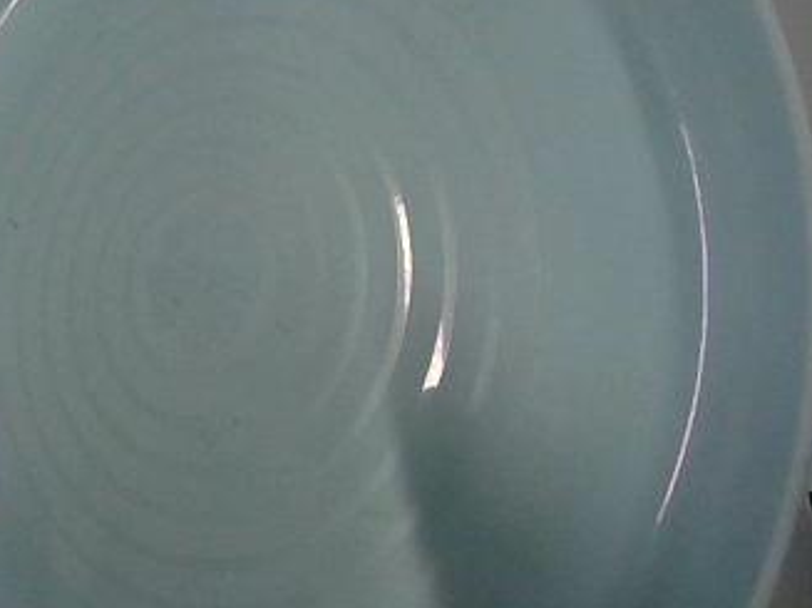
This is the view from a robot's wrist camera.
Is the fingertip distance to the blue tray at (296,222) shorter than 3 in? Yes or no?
Yes

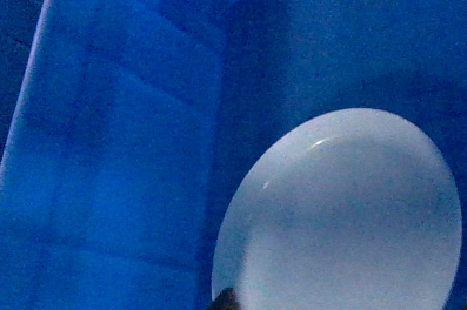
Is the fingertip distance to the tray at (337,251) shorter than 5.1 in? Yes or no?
No

